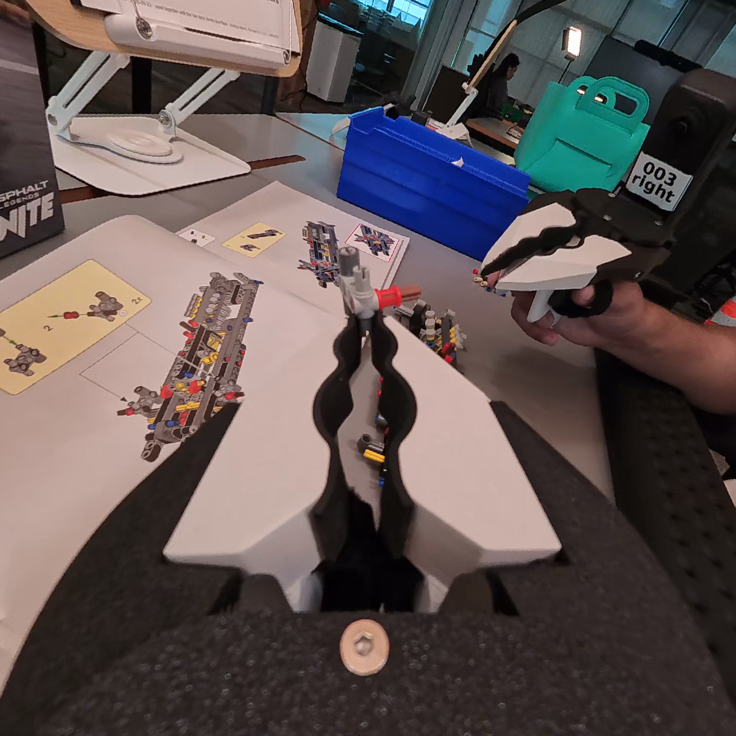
Is point <192, 72> more in the foreground than point <298, 181>? Yes or no?

no

Is point <185, 483> more in the foreground than point <659, 365>? Yes or no?

yes

Is point <666, 238> more in the foreground than point <450, 170>? Yes or no?

yes

What depth does the camera see point <707, 132> at?

about 24.0 cm

Taking depth into account, what's the distance between point <298, 181> and point <659, 365>?

about 50.0 cm

How far would I have to move to get from point <185, 483> to point <450, 170> in a straight line?

about 53.9 cm

I want to know how far point <707, 132> is from point <192, 72>.

about 461.7 cm

